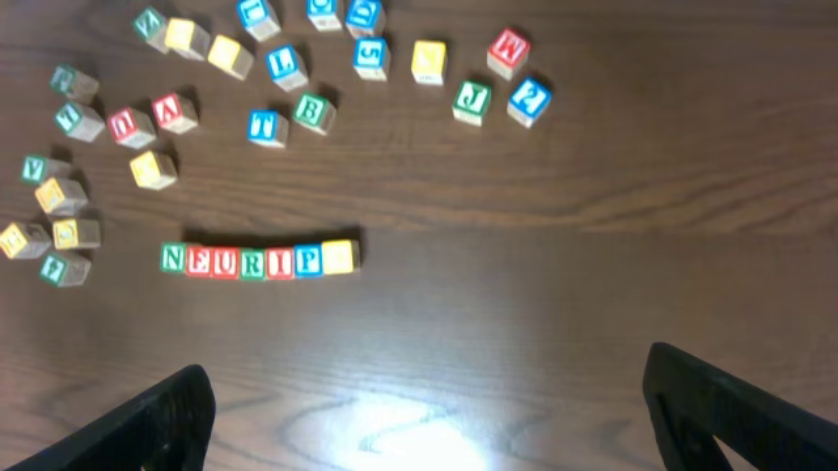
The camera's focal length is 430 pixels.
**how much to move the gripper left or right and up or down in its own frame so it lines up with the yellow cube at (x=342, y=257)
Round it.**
Left 7 cm and down 12 cm.

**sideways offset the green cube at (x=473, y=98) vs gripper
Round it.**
Right 5 cm.

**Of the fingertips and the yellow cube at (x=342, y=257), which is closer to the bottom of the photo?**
The fingertips.

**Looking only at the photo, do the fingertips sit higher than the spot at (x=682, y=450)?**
Yes.

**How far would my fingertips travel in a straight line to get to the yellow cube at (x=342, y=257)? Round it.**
Approx. 33 cm.

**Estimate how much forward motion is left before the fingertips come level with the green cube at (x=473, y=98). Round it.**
Approx. 35 cm.

